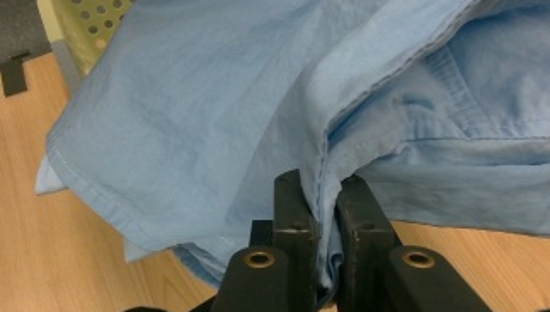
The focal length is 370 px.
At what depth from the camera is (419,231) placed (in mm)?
287

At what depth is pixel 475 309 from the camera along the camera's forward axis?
5.5 centimetres

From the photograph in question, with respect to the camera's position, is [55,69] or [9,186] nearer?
[9,186]

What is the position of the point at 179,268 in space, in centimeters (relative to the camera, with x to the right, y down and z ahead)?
(-7.2, 8.5, 27.5)

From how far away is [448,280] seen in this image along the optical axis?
0.062m

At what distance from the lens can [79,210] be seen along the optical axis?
301mm

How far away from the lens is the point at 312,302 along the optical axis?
3.13 inches

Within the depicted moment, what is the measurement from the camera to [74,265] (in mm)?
278

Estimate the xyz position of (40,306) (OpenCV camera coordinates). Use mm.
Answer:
(-170, 109, 263)

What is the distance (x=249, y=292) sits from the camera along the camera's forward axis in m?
0.061

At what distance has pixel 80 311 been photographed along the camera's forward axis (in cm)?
26.1

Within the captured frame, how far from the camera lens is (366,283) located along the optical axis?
77 millimetres

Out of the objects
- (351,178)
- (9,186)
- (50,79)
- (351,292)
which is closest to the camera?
(351,292)

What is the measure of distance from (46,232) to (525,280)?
1.215 feet

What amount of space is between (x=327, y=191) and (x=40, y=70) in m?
0.394

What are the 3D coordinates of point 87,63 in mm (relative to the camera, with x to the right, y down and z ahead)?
(-163, -80, 328)

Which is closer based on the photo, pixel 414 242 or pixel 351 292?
pixel 351 292

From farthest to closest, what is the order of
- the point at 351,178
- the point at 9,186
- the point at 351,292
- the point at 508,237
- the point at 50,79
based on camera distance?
the point at 50,79 → the point at 9,186 → the point at 508,237 → the point at 351,178 → the point at 351,292

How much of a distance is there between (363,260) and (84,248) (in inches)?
10.71

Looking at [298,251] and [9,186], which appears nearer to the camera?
[298,251]

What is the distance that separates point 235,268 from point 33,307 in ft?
0.894

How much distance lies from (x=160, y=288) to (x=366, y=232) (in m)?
0.234
